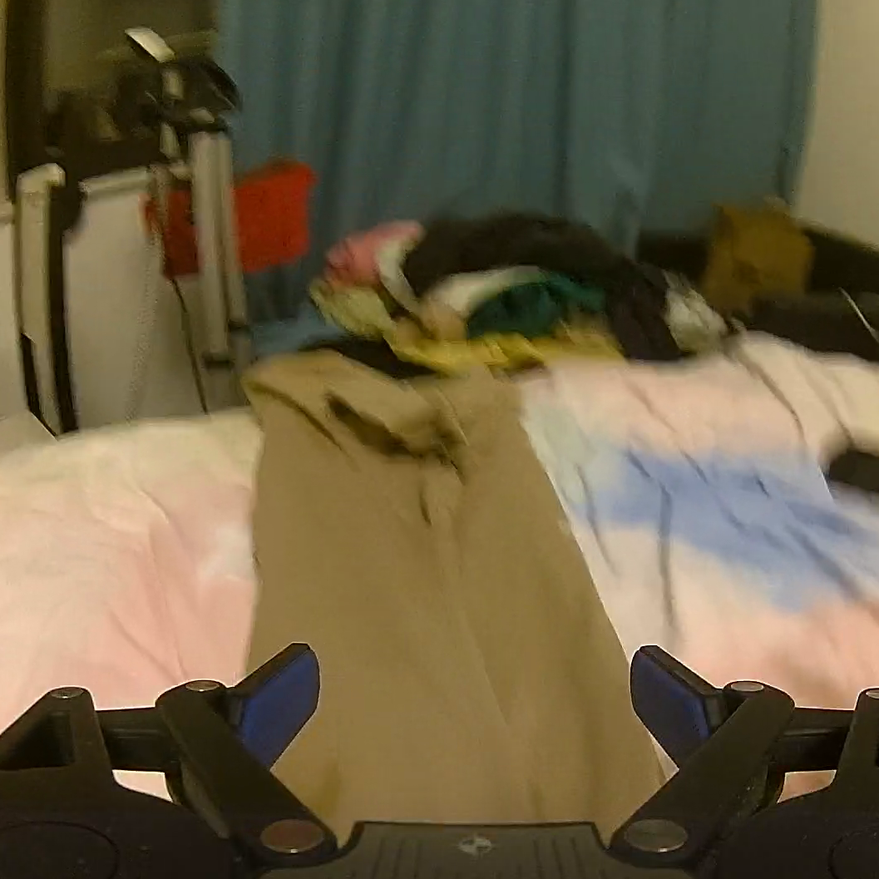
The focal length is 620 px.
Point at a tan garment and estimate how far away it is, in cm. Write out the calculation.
Location: (412, 540)
Endpoints: (260, 597), (594, 592)
Span in pixels = √((594 - 260)² + (597 - 592)²) = 334 px
Real span ≈ 20.5 cm
Depth = focal length · real span / span in pixels = 620 · 20.5 / 334 = 38.1 cm
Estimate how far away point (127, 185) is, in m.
1.196
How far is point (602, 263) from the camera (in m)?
1.214
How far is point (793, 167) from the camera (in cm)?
160.6
